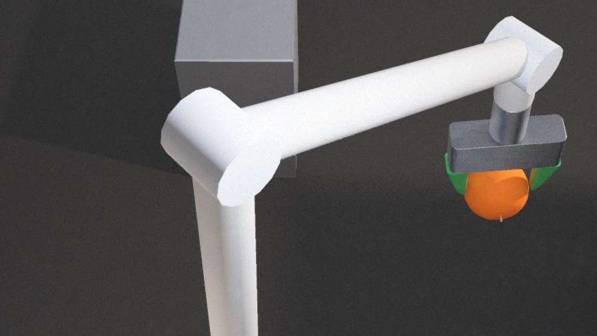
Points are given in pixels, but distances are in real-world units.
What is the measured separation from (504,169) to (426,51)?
6.283ft

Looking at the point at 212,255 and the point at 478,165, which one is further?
the point at 478,165

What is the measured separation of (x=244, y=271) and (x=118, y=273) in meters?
1.775

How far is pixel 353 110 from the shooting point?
0.651 metres

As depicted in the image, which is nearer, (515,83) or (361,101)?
(361,101)

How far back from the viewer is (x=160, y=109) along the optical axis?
2745mm

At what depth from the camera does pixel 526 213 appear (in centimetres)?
248.1

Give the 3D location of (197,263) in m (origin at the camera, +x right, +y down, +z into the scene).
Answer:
(-0.286, 0.271, 2.391)

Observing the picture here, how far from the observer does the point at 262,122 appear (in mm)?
586

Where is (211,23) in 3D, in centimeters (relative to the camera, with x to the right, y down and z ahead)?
(-23.2, -38.4, 224.9)

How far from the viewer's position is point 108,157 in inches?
103.43

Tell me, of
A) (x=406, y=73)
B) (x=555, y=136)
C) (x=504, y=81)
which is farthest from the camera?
(x=555, y=136)

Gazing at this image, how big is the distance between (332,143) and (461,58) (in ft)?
6.163

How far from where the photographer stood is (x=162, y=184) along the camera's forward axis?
8.402 ft

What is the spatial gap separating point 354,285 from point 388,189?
13.65 inches

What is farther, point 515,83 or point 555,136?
point 555,136

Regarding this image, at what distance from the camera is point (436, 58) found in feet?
2.488

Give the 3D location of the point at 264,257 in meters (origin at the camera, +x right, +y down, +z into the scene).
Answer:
(-0.096, 0.253, 2.401)

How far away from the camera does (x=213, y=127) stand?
21.94 inches

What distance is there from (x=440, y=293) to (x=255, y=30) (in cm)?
87.5

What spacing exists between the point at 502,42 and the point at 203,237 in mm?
377

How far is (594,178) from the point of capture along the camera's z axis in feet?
8.386

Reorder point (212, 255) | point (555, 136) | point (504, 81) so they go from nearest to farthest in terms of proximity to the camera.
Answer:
point (212, 255) < point (504, 81) < point (555, 136)
